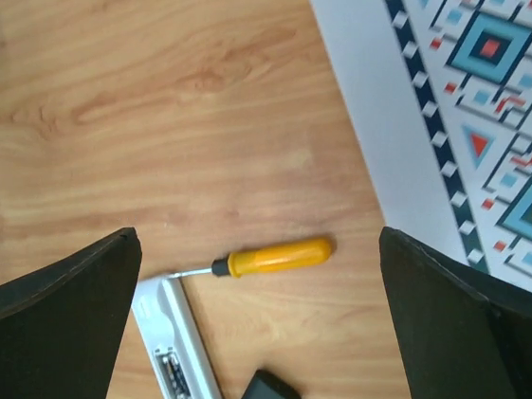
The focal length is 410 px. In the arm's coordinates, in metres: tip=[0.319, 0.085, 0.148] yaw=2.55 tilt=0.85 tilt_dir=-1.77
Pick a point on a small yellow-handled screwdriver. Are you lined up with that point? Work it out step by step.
Small yellow-handled screwdriver: pixel (303, 253)
Where the gripper would land if lowered straight down: (332, 192)
Error right in the image ≈ -0.016 m
Error up in the image ≈ -0.039 m
Image right, in the arm's axes = (cos(yaw), sin(yaw)) = (cos(2.55), sin(2.55)) = (-0.830, 0.558)
Image up, in the arm's axes = (-sin(yaw), cos(yaw)) = (-0.558, -0.830)
Move = error right * image right + error up * image up = -0.016 * (-0.830, 0.558) + (-0.039) * (-0.558, -0.830) = (0.035, 0.023) m
Target = tip + move = (0.319, 0.085) + (0.035, 0.023) = (0.354, 0.108) m
Length of the move = sqrt(0.035^2 + 0.023^2) = 0.042 m
Lined up (within 0.02 m)? 0.042 >= 0.02, so no
